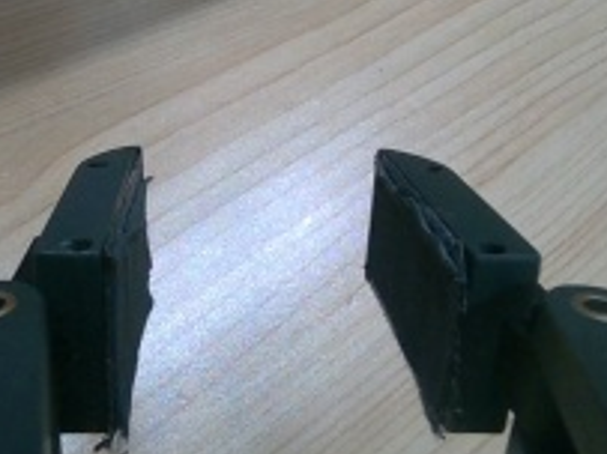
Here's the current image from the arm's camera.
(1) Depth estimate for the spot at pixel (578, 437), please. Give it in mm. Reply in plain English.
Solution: That's 68mm.
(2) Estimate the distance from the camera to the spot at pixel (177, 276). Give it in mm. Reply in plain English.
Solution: Estimated at 156mm.
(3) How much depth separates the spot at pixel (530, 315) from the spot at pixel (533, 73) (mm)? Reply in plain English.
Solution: That's about 148mm.
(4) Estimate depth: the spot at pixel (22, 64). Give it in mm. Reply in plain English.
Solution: I'd estimate 175mm.
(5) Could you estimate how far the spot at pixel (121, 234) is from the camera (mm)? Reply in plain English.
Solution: Maybe 86mm.
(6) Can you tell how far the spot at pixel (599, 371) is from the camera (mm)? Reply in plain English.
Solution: The spot at pixel (599, 371) sits about 69mm away.
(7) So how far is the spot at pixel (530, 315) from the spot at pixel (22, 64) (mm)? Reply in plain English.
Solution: Somewhere around 152mm.
